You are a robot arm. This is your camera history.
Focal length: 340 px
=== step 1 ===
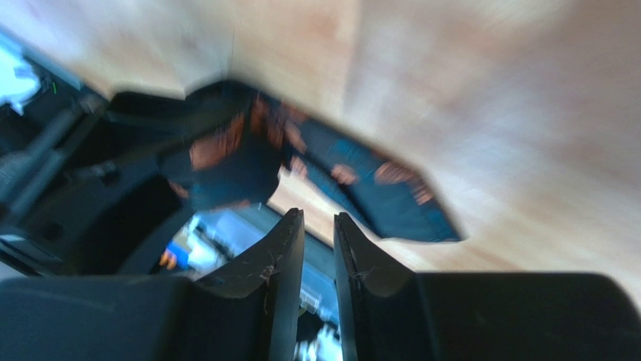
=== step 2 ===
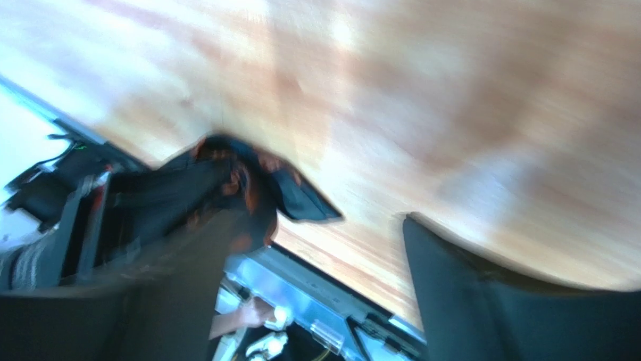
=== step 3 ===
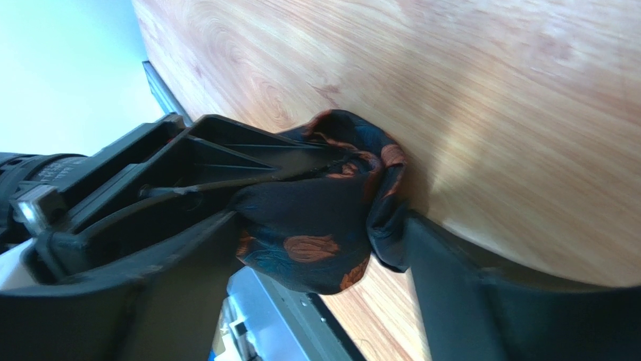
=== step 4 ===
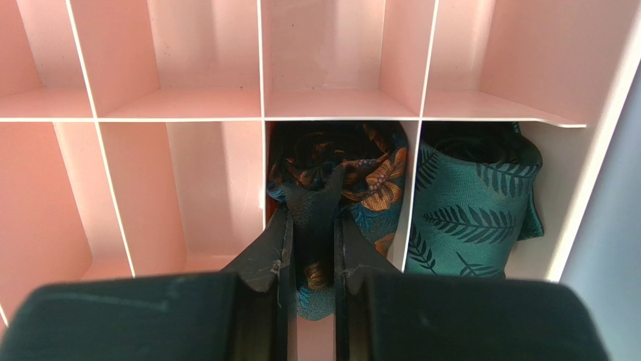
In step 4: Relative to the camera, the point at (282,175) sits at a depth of 5.5 inches.
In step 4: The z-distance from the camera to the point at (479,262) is 5.6 inches.
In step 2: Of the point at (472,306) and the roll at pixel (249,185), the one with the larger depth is the roll at pixel (249,185).
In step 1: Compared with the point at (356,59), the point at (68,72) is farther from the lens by 13.3 inches.
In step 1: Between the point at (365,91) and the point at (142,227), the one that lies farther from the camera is the point at (142,227).
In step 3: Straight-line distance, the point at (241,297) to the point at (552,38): 27.3 inches.
